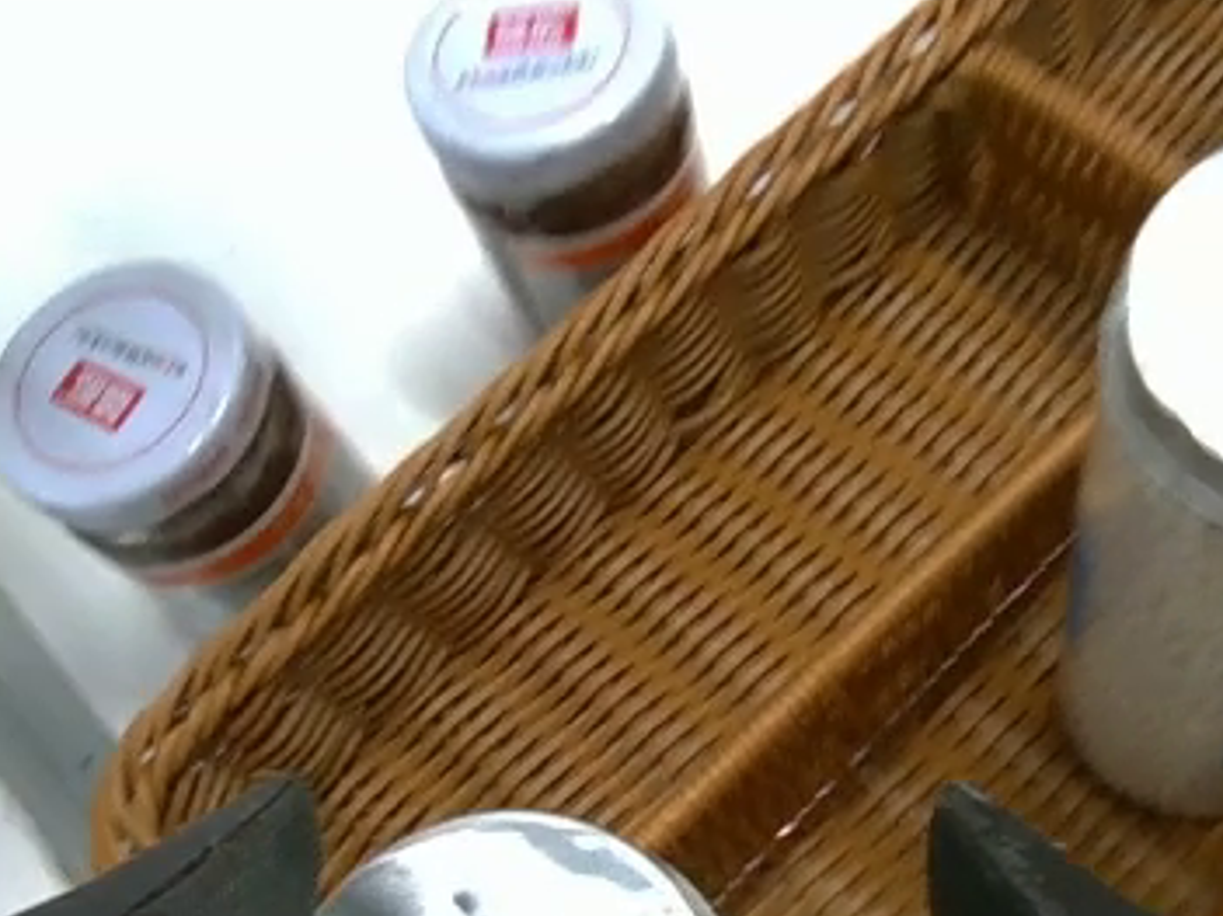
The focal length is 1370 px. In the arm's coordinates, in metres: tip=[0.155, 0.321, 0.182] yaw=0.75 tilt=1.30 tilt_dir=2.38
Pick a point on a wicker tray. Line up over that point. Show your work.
Wicker tray: at (712, 590)
Where the gripper would land: (649, 847)
Error right in the image ~ -0.021 m (as if seen from straight overhead; perspective puts the point's pixel right of the landing spot)
Error up in the image ~ 0.107 m
Image right, in the arm's axes = (cos(yaw), sin(yaw)) = (cos(0.75), sin(0.75)) = (0.732, 0.682)
Image up, in the arm's axes = (-sin(yaw), cos(yaw)) = (-0.682, 0.732)
Move = error right * image right + error up * image up = -0.021 * (0.732, 0.682) + 0.107 * (-0.682, 0.732) = (-0.088, 0.064) m
Goal = tip + move = (0.155, 0.321) + (-0.088, 0.064) = (0.067, 0.385) m
Distance to move = sqrt((-0.088)**2 + 0.064**2) = 0.109 m
Lined up before moving (within 0.02 m)? 0.109 >= 0.02, so no
